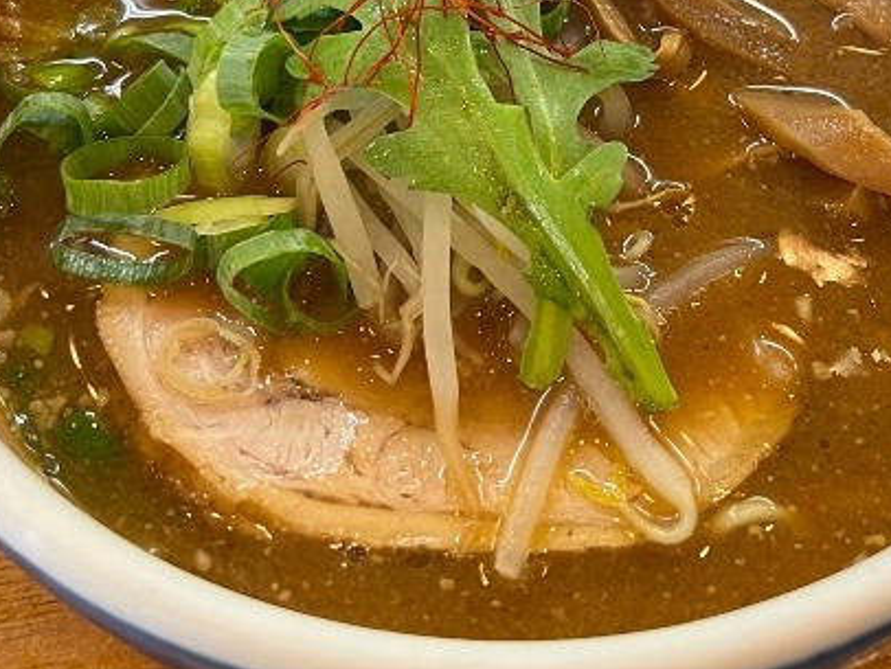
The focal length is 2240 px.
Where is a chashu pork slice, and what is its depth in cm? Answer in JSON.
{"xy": [387, 446], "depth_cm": 33.2}
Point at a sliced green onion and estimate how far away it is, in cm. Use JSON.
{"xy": [119, 264], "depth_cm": 34.5}
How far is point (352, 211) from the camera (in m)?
0.342
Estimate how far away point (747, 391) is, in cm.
34.0
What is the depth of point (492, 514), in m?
0.325
